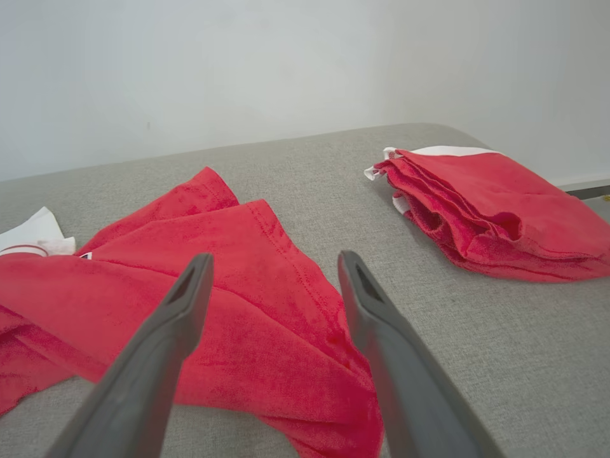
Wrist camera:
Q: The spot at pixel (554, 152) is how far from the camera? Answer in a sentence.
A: It's about 72.4 centimeters away.
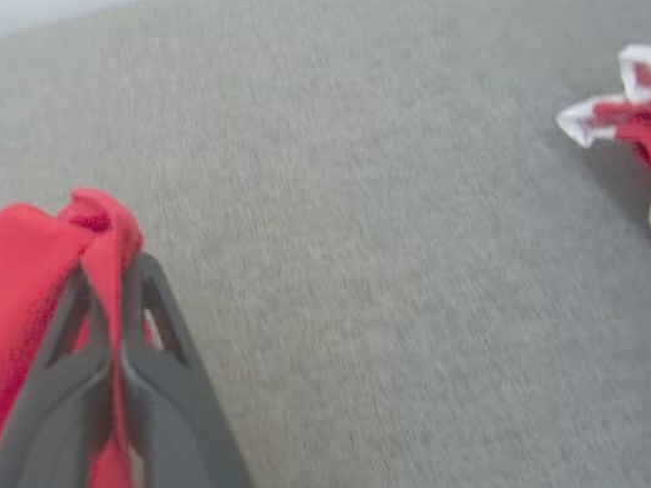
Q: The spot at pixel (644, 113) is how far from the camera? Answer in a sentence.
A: It's about 22.7 centimeters away.
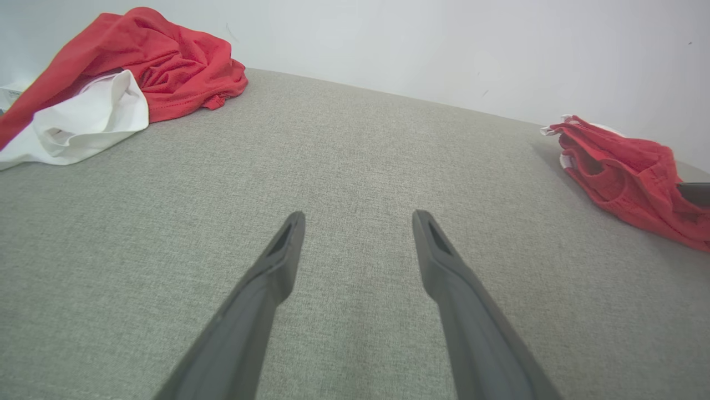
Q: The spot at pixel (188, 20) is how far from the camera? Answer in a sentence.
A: It's about 55.5 centimeters away.
